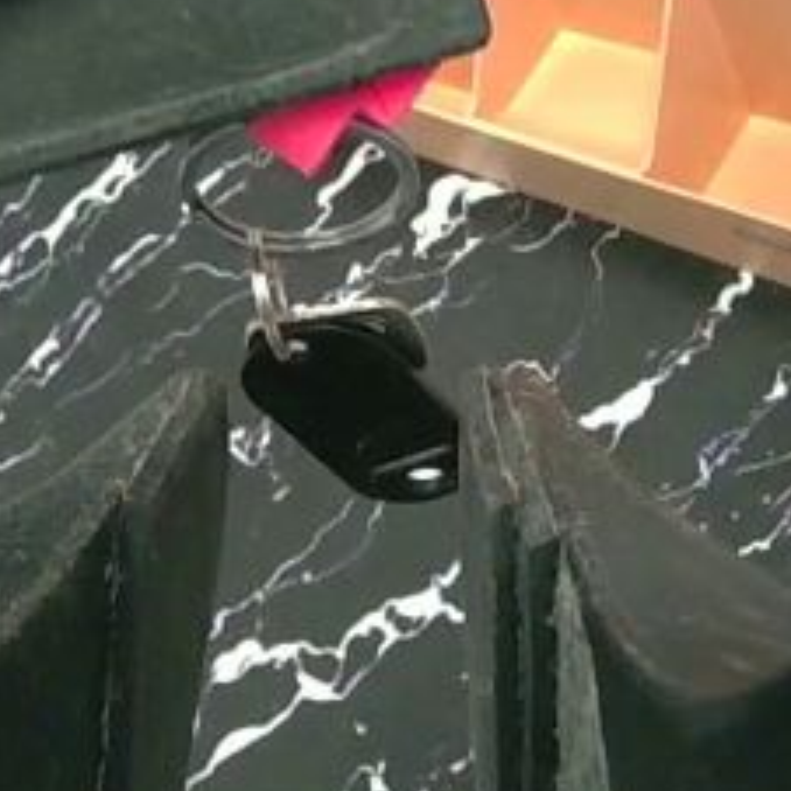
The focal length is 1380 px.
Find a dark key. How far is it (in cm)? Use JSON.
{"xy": [348, 397], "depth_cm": 18.7}
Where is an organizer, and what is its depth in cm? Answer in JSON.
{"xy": [750, 110], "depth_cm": 51.3}
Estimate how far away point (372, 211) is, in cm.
57.7
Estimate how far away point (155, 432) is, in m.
0.119
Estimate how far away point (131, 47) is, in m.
0.149
